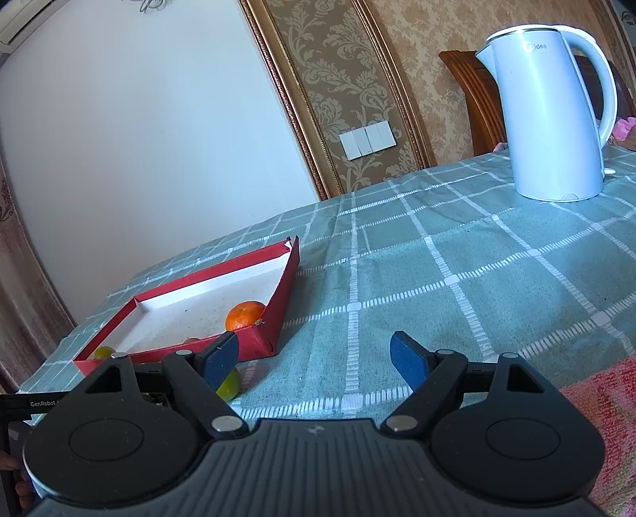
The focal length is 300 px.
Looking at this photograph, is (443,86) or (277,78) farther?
(443,86)

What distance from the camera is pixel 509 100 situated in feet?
0.922

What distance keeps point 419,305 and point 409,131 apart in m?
0.857

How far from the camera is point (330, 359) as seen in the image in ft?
0.697

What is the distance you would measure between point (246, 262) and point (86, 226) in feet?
3.133

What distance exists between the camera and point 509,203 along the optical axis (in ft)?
1.080

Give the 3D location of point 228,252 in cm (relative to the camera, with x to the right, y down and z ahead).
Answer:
(-18.1, -2.7, 60.8)

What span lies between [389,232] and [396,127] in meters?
0.670

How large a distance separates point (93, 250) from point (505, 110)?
51.92 inches

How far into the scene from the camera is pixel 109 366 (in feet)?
0.237

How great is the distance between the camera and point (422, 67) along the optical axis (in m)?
0.872

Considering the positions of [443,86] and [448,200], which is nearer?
[448,200]

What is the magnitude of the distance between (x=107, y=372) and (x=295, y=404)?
0.456ft

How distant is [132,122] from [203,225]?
0.482m

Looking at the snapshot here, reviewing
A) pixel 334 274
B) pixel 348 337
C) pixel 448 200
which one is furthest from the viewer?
pixel 448 200

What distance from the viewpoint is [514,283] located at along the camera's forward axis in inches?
7.91

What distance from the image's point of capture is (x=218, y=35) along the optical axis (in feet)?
2.519

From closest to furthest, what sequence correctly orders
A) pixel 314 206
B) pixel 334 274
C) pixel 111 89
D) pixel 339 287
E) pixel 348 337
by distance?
pixel 348 337
pixel 339 287
pixel 334 274
pixel 314 206
pixel 111 89

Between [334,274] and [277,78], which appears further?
[277,78]

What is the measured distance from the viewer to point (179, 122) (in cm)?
86.2

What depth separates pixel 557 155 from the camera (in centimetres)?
25.7

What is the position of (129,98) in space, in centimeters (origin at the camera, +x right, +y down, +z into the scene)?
(-66.8, -60.1, 79.6)

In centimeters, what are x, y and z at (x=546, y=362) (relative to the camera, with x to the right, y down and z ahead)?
(13.4, 5.6, 12.7)
